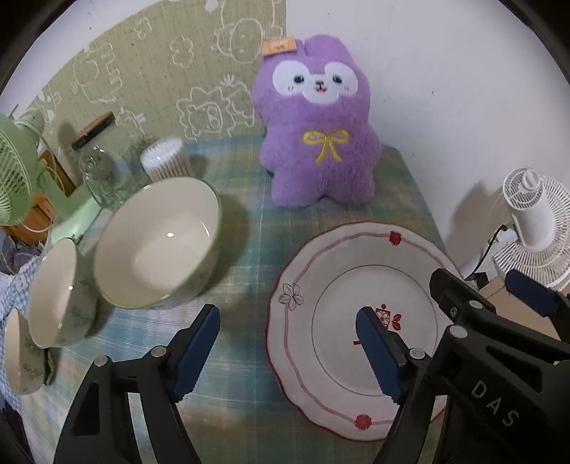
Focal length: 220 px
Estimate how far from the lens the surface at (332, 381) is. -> ~5.5 inches
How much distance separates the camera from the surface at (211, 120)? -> ~11.3 inches
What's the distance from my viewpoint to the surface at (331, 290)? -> ~7.1 inches
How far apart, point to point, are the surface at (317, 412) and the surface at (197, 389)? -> ~3.9 inches
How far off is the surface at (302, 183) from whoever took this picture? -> ~8.2 inches
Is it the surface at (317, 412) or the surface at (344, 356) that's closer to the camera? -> the surface at (317, 412)
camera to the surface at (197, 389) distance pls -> ~5.6 inches
